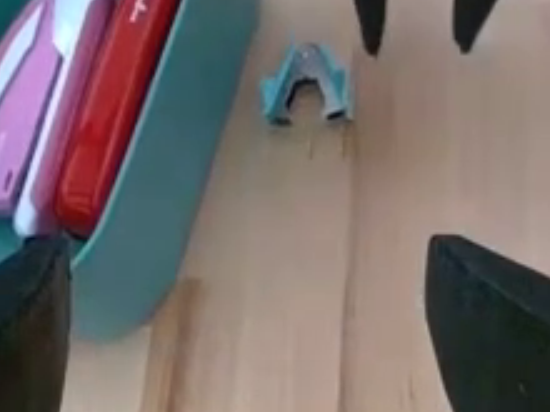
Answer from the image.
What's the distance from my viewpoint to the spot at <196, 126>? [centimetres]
38.1 cm

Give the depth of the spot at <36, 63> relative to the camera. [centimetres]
43.3 cm

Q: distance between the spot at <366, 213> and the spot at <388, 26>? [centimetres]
11.0 cm

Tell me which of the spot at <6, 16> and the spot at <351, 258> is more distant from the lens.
the spot at <6, 16>

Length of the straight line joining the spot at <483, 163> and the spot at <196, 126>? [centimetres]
13.9 cm

